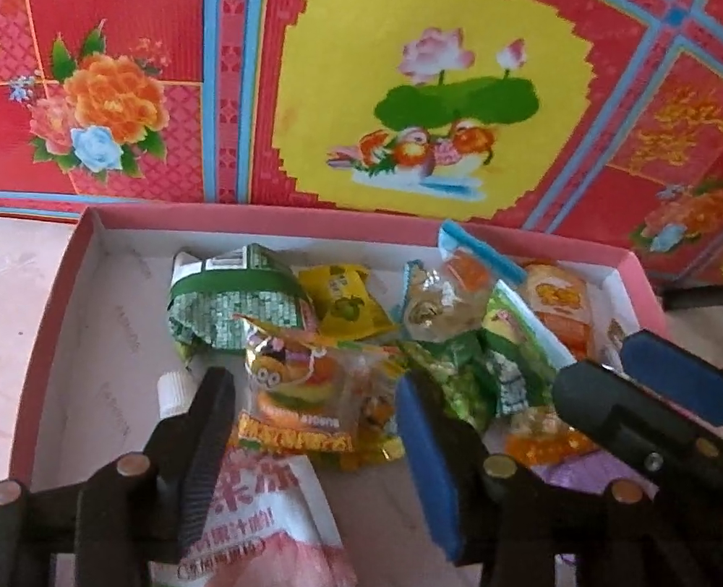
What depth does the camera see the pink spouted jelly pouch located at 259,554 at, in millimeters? 109 mm
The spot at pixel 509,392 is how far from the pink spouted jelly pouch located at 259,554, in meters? 0.099 m
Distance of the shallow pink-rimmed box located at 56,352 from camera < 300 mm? yes
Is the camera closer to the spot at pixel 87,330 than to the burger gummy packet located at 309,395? no
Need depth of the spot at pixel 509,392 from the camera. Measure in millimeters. 151 mm
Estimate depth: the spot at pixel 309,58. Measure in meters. 0.127 m
